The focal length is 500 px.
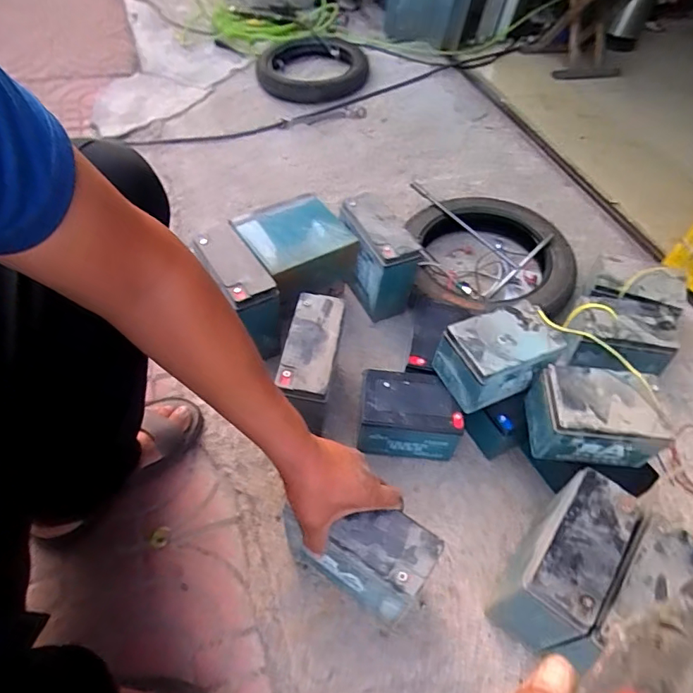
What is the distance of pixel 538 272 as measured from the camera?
1.019 metres

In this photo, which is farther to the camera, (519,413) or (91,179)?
(519,413)

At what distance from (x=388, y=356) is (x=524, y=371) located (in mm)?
260

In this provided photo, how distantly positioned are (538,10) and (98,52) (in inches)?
57.53

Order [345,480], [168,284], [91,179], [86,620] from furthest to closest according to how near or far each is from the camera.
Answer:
[86,620], [345,480], [168,284], [91,179]

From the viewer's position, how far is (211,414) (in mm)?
825

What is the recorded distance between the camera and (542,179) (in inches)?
48.01

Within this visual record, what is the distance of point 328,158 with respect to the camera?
1275 mm

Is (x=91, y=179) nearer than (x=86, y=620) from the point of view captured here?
Yes

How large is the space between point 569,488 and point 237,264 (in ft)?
1.872

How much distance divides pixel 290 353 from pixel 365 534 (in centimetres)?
25.8

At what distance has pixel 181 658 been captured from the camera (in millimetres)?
647

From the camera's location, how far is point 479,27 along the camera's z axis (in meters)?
1.496

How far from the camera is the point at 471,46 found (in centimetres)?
160.0

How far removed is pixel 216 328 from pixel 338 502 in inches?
8.75

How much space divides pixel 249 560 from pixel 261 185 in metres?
0.847

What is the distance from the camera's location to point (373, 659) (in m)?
0.621

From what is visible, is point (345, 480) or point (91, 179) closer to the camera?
point (91, 179)

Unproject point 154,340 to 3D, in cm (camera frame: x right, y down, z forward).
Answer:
(-16.0, -0.5, 40.9)

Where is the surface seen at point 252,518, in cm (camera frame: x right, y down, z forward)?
(-14.2, 25.8, 74.5)

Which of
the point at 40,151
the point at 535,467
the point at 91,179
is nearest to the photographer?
the point at 40,151

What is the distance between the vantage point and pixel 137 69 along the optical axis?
1.527 metres

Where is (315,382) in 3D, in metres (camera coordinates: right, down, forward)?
(-0.041, 0.047, 0.657)
